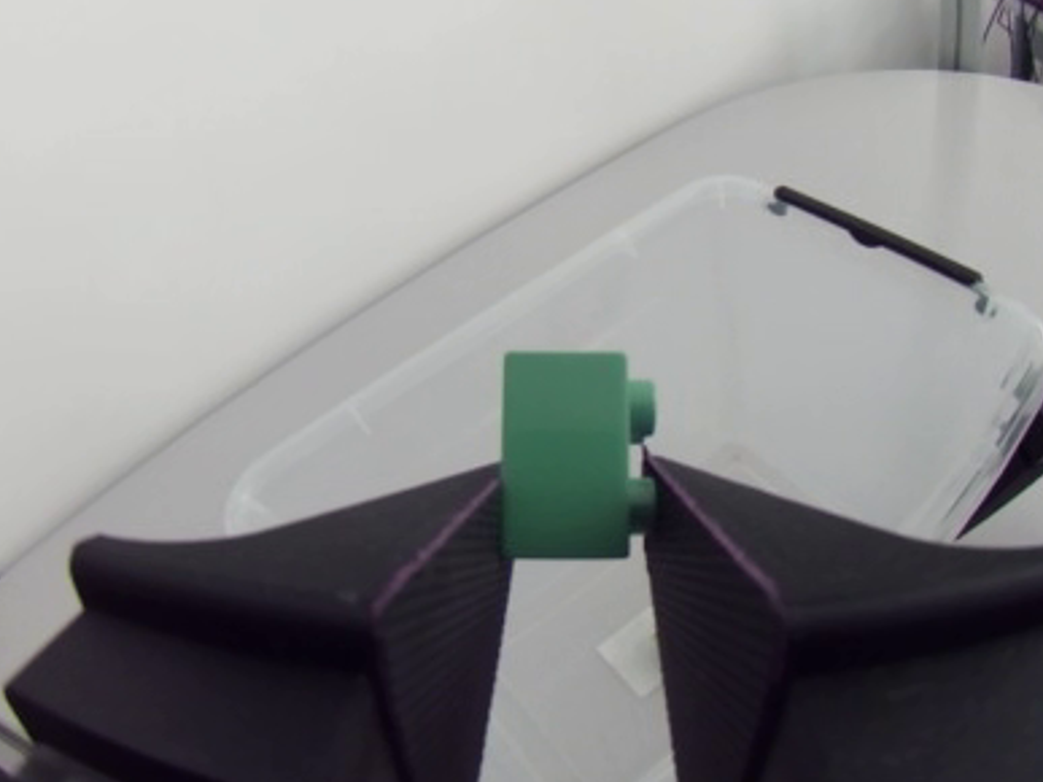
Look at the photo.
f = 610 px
teleop here, will the green brick fit between the pads at 0.4 inches open?
No
Who's farther from the camera here, the green brick or the container?
The container
